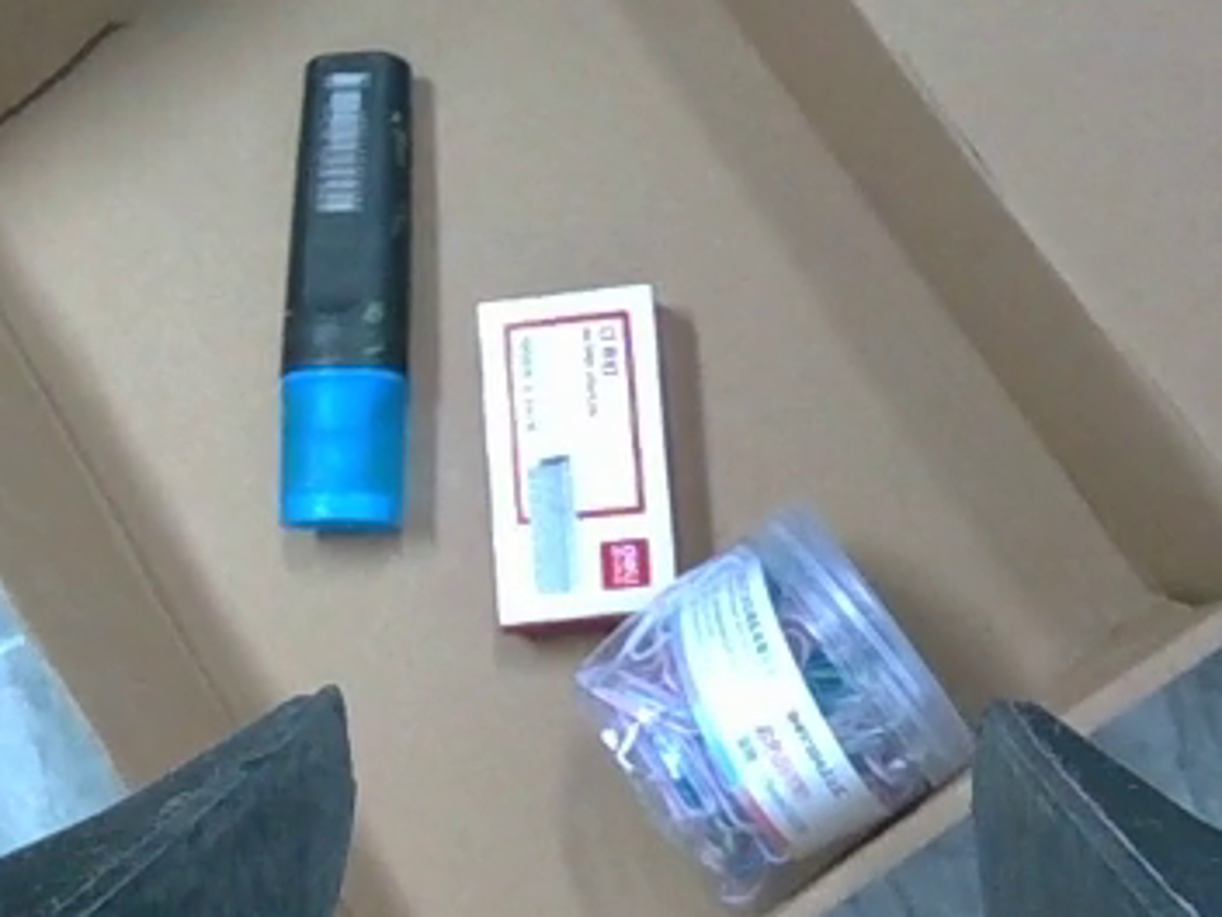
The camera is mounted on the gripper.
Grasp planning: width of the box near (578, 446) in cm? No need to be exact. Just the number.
4
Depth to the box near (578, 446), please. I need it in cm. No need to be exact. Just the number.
31
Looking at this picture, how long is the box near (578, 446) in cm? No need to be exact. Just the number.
7
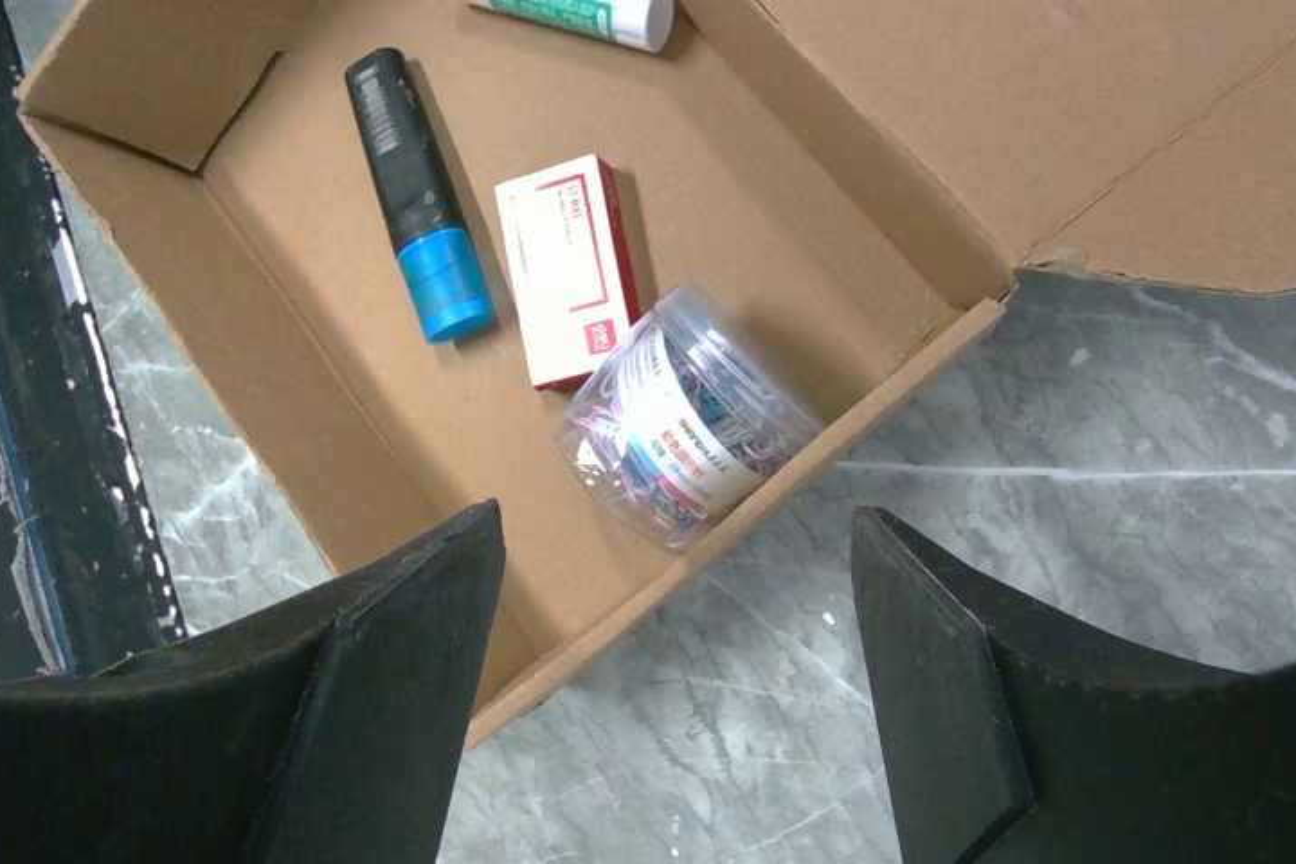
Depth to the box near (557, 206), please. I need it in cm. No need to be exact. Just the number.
25
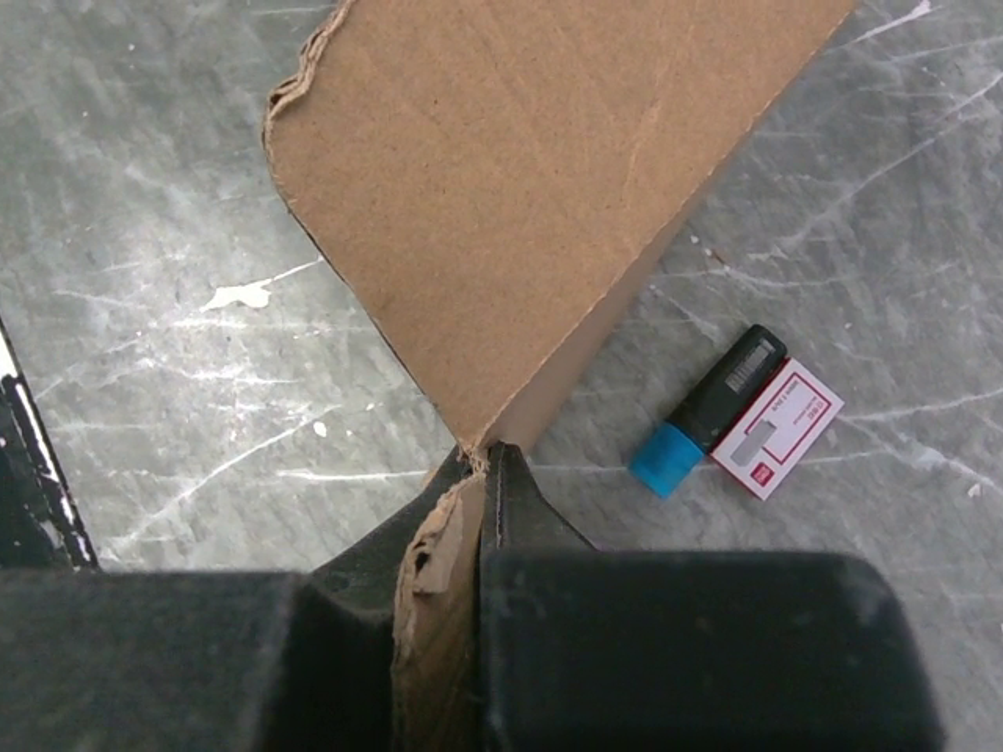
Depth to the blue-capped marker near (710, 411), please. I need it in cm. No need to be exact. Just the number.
36
